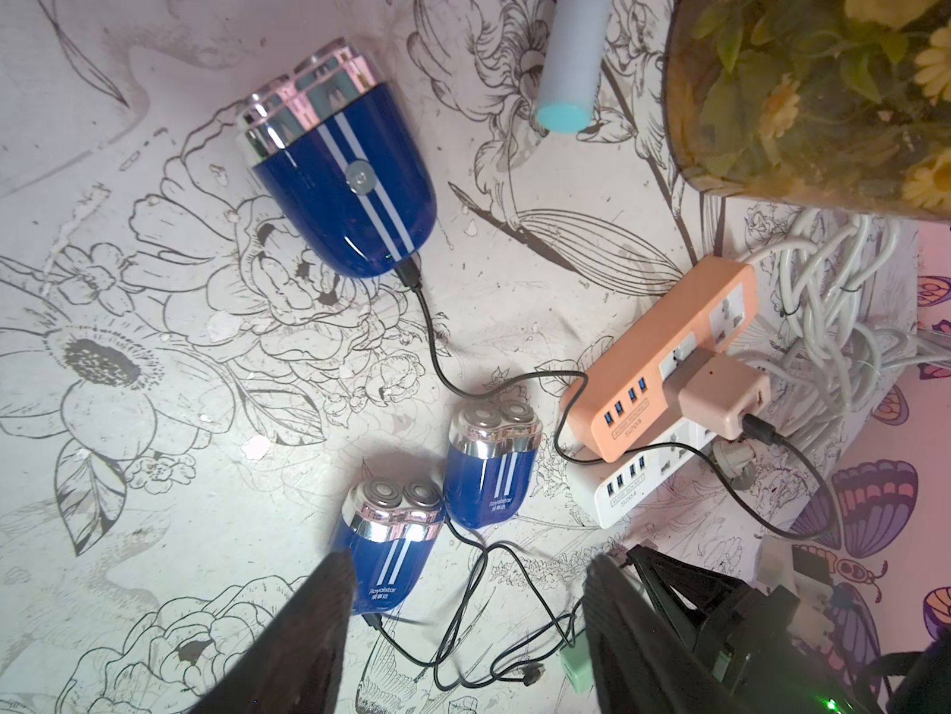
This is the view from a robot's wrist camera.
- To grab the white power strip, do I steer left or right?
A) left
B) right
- B) right
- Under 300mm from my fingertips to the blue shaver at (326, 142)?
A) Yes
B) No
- A) Yes
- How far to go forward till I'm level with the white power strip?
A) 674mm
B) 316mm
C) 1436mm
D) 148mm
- D) 148mm
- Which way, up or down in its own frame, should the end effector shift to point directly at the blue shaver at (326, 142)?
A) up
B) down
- A) up
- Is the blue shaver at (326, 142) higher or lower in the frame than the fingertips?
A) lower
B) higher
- B) higher
